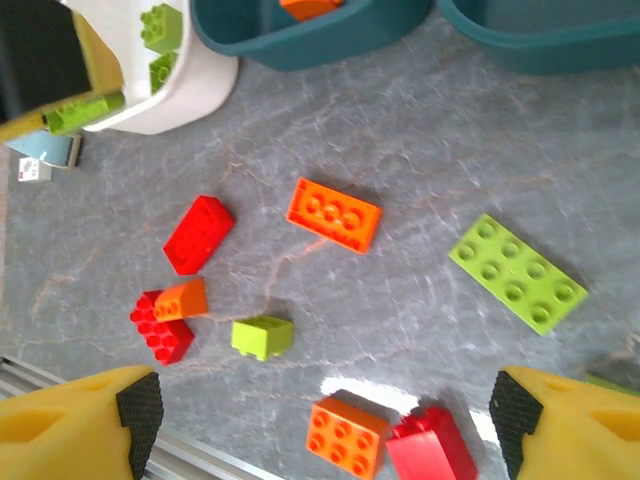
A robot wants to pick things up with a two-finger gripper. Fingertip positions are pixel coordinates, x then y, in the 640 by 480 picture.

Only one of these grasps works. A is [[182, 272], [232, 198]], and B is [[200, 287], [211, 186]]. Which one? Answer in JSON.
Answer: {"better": "A", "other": "blocked"}

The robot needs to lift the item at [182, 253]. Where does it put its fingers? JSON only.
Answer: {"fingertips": [[202, 181], [244, 249]]}

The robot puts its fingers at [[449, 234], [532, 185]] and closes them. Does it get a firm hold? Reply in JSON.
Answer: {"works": false, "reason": "slips"}

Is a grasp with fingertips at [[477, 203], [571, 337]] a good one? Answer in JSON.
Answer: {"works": true}

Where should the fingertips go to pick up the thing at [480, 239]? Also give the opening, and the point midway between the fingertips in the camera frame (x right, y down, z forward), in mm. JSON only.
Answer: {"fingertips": [[480, 306], [549, 233]], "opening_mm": 54, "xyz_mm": [104, 19, 212]}

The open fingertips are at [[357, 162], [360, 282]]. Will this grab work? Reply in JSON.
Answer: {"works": true}

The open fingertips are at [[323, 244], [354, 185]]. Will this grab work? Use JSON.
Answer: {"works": true}

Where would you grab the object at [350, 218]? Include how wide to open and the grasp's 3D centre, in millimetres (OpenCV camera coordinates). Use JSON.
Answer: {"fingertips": [[324, 251], [350, 178]], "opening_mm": 54, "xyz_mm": [9, -15, 270]}

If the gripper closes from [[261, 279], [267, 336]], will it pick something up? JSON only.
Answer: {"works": false, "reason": "finger_hits_object"}

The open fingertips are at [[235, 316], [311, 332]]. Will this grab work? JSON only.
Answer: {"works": true}

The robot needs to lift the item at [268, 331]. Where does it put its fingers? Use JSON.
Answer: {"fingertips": [[268, 363], [271, 304]]}

